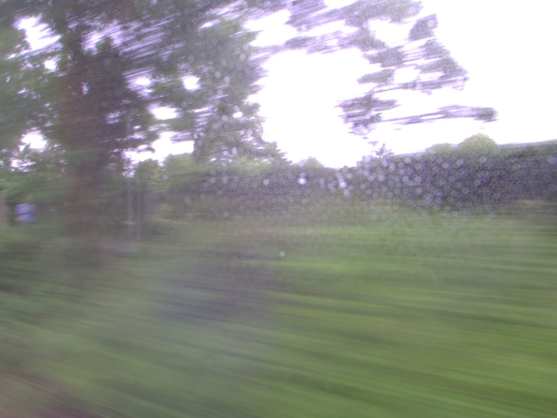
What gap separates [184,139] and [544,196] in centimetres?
1191

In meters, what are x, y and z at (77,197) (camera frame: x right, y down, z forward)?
(-2.43, -0.13, 4.84)

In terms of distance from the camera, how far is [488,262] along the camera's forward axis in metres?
2.13

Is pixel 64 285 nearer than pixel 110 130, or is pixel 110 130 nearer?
pixel 64 285

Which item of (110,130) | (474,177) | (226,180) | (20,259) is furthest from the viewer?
(226,180)

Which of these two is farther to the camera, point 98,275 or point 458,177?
point 458,177

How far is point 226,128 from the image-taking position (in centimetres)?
1718

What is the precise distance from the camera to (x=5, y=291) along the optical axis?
4.39 metres

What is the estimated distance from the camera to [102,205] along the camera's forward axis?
4386mm

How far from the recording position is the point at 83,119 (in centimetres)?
435

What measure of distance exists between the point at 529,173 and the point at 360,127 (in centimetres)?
527

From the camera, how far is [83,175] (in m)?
4.67

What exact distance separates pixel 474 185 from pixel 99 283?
790 centimetres

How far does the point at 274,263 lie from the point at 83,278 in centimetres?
303

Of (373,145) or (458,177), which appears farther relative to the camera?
(373,145)

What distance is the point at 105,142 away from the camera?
16.1 feet

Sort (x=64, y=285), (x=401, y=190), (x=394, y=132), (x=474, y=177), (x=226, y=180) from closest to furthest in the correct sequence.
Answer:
(x=64, y=285)
(x=474, y=177)
(x=401, y=190)
(x=226, y=180)
(x=394, y=132)

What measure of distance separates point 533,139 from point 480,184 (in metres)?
1.69

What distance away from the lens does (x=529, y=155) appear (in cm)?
880

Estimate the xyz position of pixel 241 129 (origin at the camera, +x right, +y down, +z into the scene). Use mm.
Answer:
(-1580, -3267, 17286)

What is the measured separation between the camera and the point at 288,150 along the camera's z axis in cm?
7203

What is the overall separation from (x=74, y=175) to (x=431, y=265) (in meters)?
4.15

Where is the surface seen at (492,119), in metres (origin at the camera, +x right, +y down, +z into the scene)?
(7.01, -2.81, 13.52)
